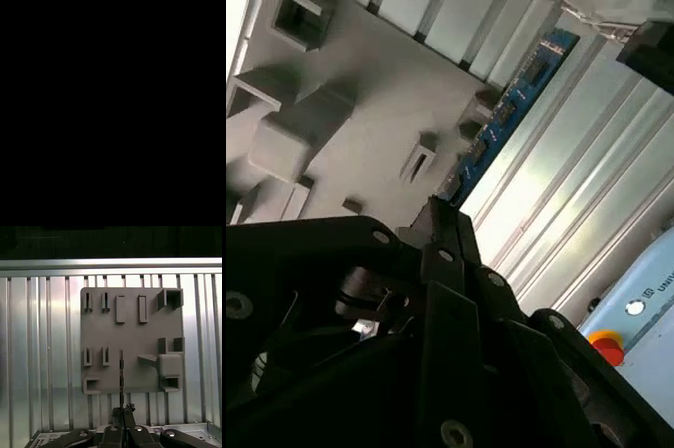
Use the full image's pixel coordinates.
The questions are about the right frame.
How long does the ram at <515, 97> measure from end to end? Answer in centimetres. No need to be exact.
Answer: About 7 cm.
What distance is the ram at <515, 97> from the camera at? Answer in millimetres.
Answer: Depth: 157 mm.
